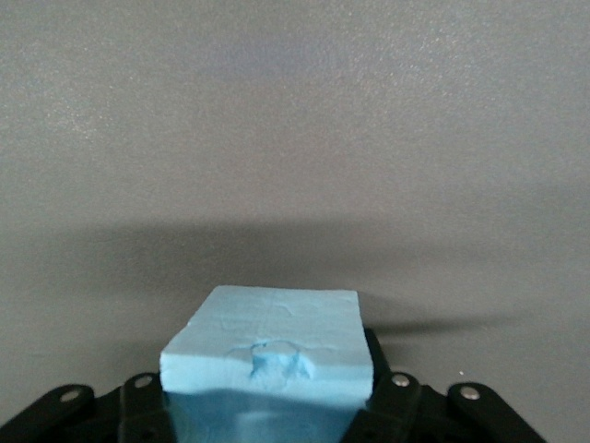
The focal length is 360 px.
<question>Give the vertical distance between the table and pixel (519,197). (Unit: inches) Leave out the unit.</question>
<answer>0.0</answer>
